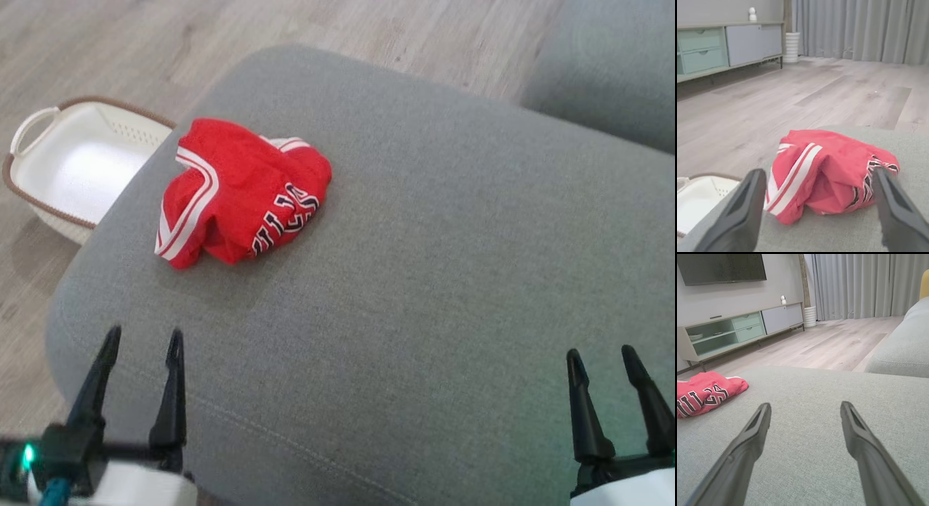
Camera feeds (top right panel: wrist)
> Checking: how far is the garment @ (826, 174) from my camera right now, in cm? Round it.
roughly 29 cm
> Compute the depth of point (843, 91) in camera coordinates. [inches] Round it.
roughly 91 in
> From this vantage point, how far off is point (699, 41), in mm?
roughly 2113 mm
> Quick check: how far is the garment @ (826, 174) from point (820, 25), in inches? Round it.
roughly 160 in
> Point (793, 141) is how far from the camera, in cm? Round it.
roughly 41 cm
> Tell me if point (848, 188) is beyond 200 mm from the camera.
yes
